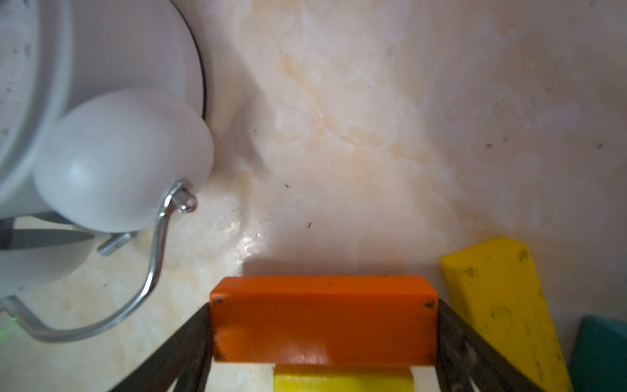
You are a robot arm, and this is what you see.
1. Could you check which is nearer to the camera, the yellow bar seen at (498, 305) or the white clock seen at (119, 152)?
the white clock
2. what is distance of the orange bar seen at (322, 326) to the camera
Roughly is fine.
85 mm
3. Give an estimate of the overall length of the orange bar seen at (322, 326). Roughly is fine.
87 mm
